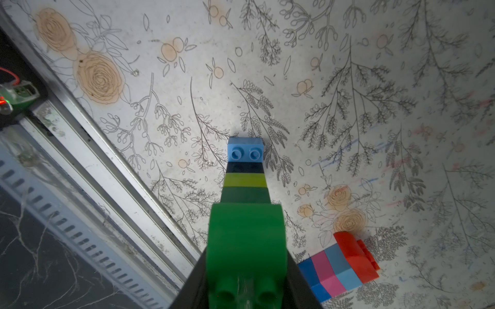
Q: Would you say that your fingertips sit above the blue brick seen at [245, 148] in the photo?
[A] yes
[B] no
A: B
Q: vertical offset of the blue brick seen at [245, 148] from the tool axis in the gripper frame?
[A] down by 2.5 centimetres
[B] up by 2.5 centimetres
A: B
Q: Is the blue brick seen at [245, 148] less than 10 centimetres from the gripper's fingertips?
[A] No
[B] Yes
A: B
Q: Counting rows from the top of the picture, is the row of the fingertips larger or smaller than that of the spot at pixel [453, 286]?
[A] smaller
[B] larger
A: A
